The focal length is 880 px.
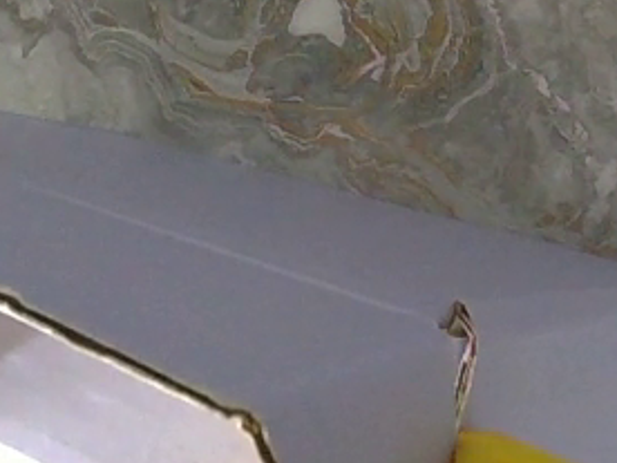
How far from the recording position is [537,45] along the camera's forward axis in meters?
0.231

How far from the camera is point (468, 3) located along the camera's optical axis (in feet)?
0.797

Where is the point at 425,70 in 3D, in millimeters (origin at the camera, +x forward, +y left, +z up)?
(250, -34, 47)

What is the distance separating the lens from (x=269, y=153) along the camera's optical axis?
281 millimetres

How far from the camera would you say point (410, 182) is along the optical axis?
0.253 metres

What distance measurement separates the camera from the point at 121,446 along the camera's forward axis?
0.106 metres

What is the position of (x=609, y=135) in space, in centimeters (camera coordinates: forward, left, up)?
(22.0, -7.9, 2.5)

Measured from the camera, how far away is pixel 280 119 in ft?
0.913

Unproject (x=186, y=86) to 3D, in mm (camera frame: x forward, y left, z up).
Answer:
(300, 41, 50)

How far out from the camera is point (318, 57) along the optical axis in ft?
0.890

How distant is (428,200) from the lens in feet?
0.821

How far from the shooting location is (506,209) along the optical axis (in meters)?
0.236

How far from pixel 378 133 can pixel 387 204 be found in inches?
0.91
